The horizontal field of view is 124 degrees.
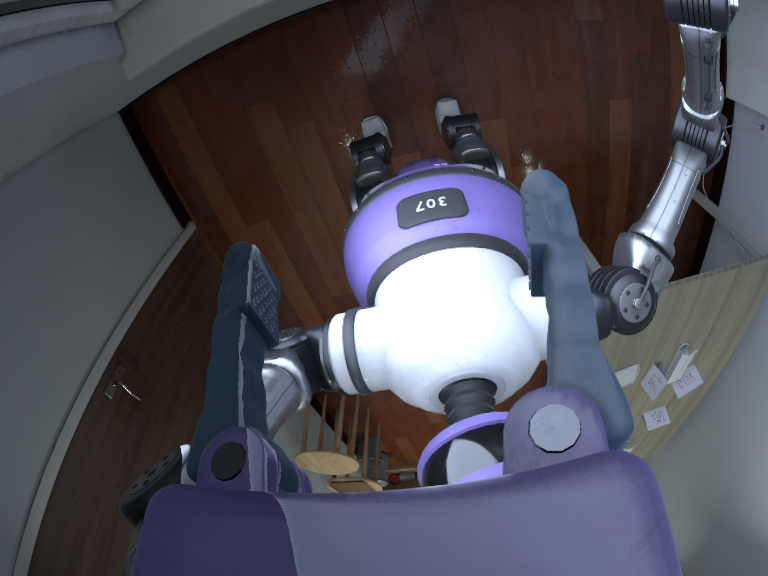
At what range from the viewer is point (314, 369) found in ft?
1.709

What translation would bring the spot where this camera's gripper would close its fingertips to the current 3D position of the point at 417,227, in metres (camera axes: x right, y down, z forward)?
(0.050, -0.073, 0.410)

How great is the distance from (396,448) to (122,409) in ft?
9.973

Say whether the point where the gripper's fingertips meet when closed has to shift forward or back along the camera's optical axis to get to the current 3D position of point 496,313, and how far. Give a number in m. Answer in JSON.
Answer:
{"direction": "forward", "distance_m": 0.284}

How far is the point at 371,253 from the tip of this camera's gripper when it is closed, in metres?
0.451

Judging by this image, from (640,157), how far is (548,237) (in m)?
2.041

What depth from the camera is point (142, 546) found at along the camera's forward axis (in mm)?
40

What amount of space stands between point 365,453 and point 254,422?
2.864m

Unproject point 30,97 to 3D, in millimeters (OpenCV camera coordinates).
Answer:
(-625, -337, 335)

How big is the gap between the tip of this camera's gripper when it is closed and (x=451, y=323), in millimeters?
303

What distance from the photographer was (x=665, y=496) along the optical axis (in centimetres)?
232.6

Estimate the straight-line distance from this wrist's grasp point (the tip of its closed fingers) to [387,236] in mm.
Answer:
438

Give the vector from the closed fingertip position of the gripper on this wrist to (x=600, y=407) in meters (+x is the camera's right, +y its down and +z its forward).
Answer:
(0.038, 0.043, -0.080)

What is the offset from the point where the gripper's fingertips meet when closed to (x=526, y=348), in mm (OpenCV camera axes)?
(176, 96, 280)

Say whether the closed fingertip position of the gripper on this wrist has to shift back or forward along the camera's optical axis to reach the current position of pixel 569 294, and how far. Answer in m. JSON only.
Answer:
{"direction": "back", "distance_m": 0.059}

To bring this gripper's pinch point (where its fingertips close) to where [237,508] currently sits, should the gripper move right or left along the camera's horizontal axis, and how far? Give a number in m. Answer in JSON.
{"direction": "left", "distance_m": 0.025}

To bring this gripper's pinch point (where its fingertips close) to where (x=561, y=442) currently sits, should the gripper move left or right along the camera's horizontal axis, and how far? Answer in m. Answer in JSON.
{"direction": "right", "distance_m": 0.027}

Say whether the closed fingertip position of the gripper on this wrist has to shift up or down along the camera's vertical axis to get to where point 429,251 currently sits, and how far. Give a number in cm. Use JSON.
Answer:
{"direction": "up", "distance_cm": 3.2}

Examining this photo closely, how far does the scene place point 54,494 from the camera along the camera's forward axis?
2.174 ft

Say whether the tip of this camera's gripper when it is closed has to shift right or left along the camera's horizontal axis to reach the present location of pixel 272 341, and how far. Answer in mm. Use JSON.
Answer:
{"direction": "left", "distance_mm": 41}
